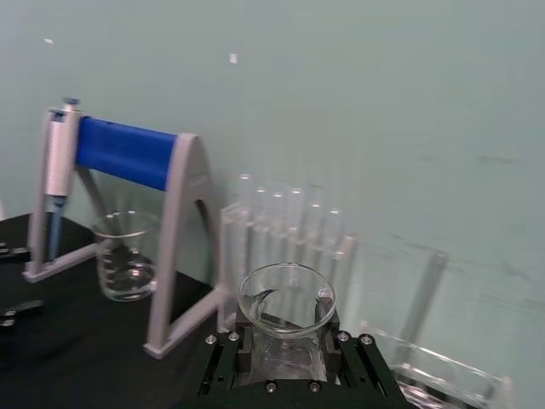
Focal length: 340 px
<question>How far off is the spot at (411, 360) from whoever took this picture? A rough figure will do. Answer in a sentence.</question>
<answer>The spot at (411, 360) sits about 40 centimetres away.</answer>
<question>The spot at (43, 222) to the spot at (513, 167), how far? A rough figure will do. Tell me briefly.</question>
<answer>Just about 63 centimetres.</answer>
<question>From where this photo was taken, how far away is the spot at (149, 68)? A rough figure will do. Answer in a sentence.</question>
<answer>It's 50 centimetres away.</answer>
<question>Ranking the spot at (197, 339) and the spot at (330, 96) by distance from the camera, which comes out farther? Tell me briefly.</question>
<answer>The spot at (197, 339), by depth.</answer>
<question>Which one is deeper in the image, the spot at (17, 344) or the spot at (513, 167)? Tell me briefly.</question>
<answer>Looks like the spot at (17, 344).</answer>
<question>Depth reading at the spot at (43, 222)? A rough figure will do. Answer in a sentence.</question>
<answer>It's about 53 centimetres away.</answer>
<question>Measure the spot at (197, 339) to the spot at (149, 68), straight line. A rough figure will do. Tell me briefly.</question>
<answer>Roughly 40 centimetres.</answer>
